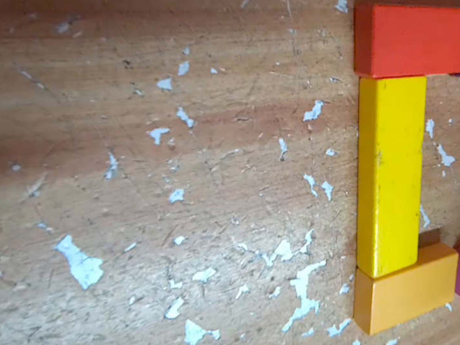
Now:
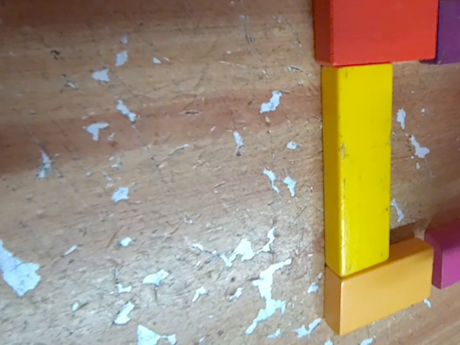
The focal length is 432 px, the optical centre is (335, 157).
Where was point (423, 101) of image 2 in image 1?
[450, 112]
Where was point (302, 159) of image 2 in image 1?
[339, 165]
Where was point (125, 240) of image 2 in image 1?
[178, 239]
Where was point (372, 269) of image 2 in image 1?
[401, 271]
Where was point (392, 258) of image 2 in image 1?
[419, 261]
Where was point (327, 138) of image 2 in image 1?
[363, 145]
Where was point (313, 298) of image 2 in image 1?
[344, 299]
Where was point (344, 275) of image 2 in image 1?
[375, 277]
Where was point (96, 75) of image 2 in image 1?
[160, 84]
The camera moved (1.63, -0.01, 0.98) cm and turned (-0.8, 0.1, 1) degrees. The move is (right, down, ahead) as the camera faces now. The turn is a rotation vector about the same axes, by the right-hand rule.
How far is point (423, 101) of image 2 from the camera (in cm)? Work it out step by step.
Match in image 1: (450, 112)
Lens distortion: small
With the camera's turn undone = (450, 112) rotated by (0.8, -0.1, -1) degrees = (449, 104)
Parallax in x = 449 − 423 = 26 px
Pixels from centre = 449 − 335 = 114 px
Depth = (focal length × move right − pixels from centre × move ahead) ÷ parallax = (432 × 1.63 − 114 × 0.98) ÷ 26 = (704.16 − 111.72) ÷ 26 = 592.44 ÷ 26 = 22.8 cm
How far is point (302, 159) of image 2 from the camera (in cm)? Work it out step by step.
Match in image 1: (339, 165)
Lens distortion: small
With the camera's turn undone = (339, 165) rotated by (0.8, -0.1, -1) degrees = (338, 159)
Parallax in x = 338 − 302 = 36 px
Pixels from centre = 338 − 335 = 3 px
Depth = (focal length × move right − pixels from centre × move ahead) ÷ parallax = (432 × 1.63 − 3 × 0.98) ÷ 36 = (704.16 − 2.94) ÷ 36 = 701.22 ÷ 36 = 19.5 cm
